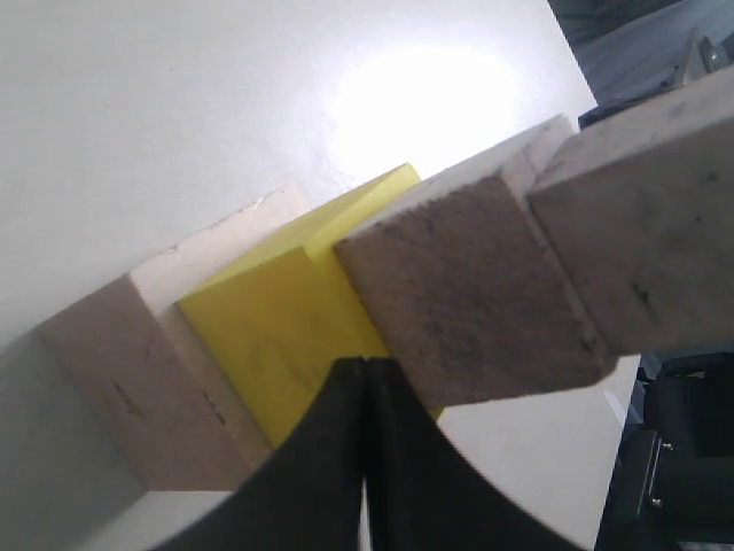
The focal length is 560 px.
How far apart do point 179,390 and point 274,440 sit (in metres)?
0.034

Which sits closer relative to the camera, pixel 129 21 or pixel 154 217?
pixel 154 217

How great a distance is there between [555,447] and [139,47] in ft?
1.370

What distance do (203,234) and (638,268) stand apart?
0.434 ft

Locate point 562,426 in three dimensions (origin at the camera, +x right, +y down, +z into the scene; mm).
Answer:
(168, 150, 484)

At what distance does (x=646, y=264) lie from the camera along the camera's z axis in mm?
107

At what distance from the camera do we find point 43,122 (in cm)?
24.3

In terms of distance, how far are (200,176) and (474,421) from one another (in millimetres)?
250

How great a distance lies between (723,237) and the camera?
0.097 metres

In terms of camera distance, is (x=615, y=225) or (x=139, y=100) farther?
(x=139, y=100)

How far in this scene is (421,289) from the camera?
0.427 feet

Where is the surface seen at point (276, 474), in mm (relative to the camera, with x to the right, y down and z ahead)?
(-11, 29, 74)

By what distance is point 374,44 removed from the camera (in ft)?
1.470

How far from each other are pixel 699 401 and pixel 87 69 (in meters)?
1.572

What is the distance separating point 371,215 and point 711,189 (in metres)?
0.083

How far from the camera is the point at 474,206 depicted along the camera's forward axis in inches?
4.42

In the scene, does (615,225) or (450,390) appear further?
(450,390)

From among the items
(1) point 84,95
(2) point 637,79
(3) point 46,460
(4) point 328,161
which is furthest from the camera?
(2) point 637,79

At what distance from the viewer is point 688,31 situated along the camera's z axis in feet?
5.974

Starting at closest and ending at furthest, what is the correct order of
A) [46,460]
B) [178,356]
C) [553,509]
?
[178,356] → [46,460] → [553,509]

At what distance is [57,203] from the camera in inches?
9.33

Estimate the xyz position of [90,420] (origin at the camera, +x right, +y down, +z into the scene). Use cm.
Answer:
(-10.7, 6.6, 22.1)

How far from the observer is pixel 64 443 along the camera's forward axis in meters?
0.213
